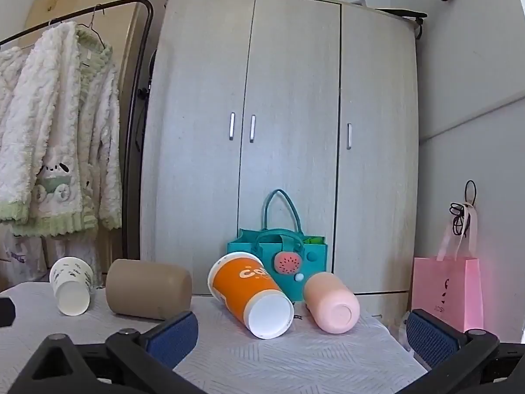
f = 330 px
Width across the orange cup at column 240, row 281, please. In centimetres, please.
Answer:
About 6.6 cm.
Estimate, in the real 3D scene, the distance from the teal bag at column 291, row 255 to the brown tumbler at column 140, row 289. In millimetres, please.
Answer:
591 mm or so.
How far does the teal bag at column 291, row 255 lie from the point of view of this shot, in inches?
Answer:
36.8 in or so.
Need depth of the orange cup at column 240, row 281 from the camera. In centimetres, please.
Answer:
Close to 40.5 cm.
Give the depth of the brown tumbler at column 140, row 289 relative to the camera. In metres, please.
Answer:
It's about 0.370 m away.
